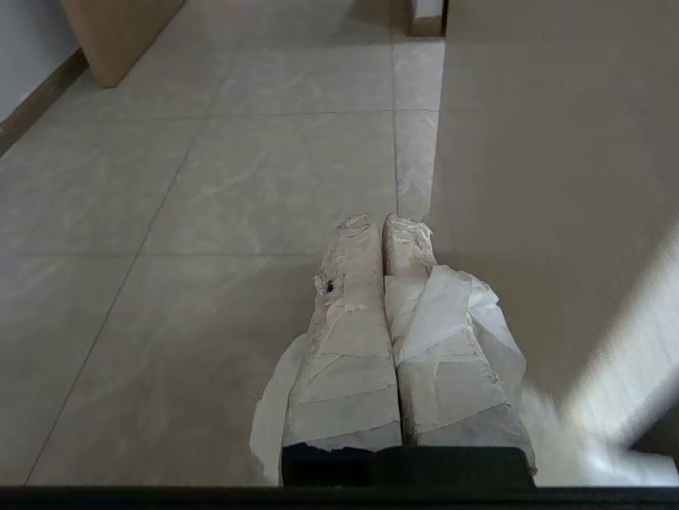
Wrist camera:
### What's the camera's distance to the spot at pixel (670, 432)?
The camera is 48.9 cm from the spot at pixel (670, 432).

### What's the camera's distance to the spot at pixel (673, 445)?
The camera is 48.9 cm from the spot at pixel (673, 445).

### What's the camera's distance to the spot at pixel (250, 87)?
The camera is 161.2 cm from the spot at pixel (250, 87).

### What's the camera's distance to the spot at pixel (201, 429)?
The camera is 77.3 cm from the spot at pixel (201, 429).

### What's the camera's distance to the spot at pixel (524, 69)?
The camera is 30.1 cm from the spot at pixel (524, 69).

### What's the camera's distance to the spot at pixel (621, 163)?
The camera is 17.7 cm from the spot at pixel (621, 163).

